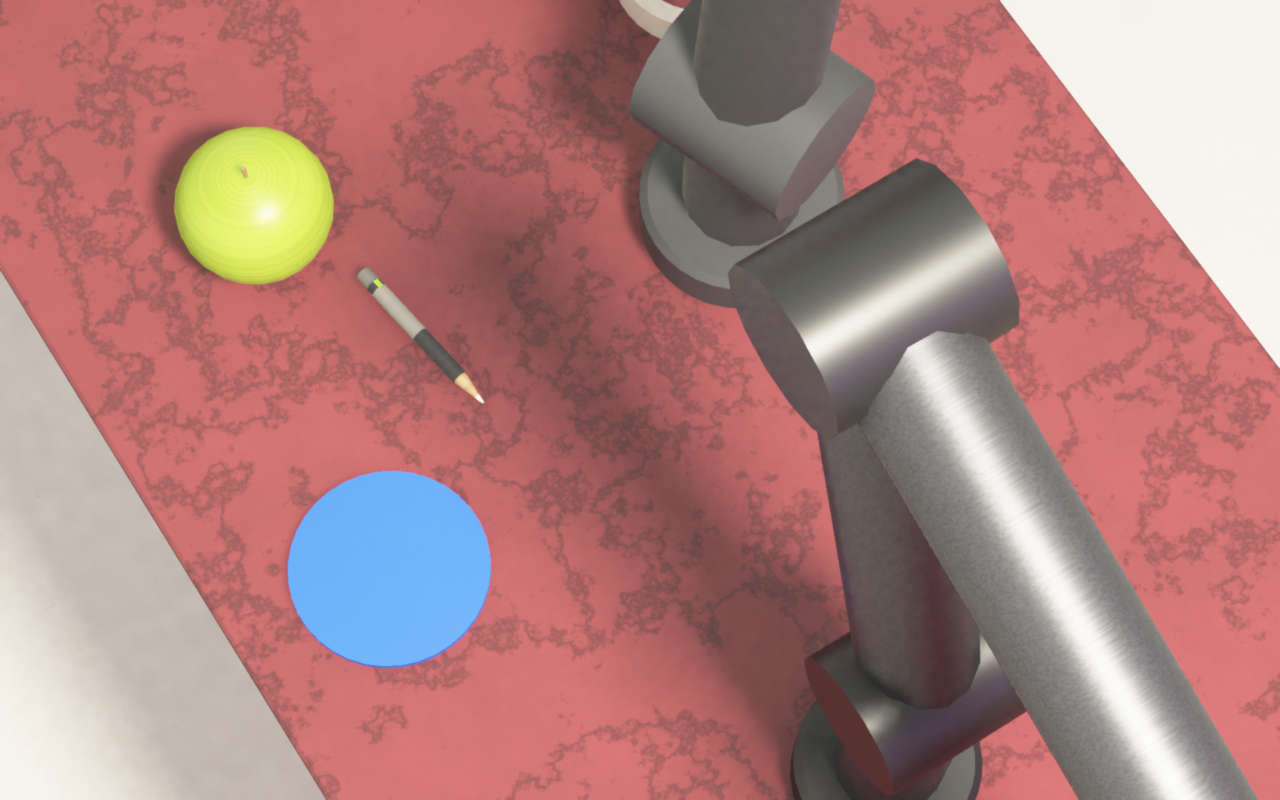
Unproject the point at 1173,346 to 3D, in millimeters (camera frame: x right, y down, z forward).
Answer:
(281, -28, 1530)

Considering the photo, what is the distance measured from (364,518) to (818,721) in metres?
0.257

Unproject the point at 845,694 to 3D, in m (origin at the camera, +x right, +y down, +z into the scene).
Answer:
(0.087, 0.125, 1.232)

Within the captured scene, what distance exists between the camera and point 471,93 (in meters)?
1.575

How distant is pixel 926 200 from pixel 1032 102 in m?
0.592

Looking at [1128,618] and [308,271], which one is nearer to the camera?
[1128,618]

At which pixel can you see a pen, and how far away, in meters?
[416, 330], 1.519 meters

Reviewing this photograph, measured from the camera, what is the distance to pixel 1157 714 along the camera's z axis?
3.247ft

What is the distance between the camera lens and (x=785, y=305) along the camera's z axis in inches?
38.89

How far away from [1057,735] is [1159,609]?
0.496 metres

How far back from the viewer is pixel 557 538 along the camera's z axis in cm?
149.2

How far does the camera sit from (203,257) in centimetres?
149.2

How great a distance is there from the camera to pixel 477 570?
1.481m

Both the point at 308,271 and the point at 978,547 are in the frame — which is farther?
the point at 308,271

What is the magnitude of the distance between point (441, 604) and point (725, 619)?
14.5 centimetres

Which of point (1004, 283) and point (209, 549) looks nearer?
point (1004, 283)

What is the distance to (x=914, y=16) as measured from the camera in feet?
5.225

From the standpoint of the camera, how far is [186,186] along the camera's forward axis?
148.7 centimetres
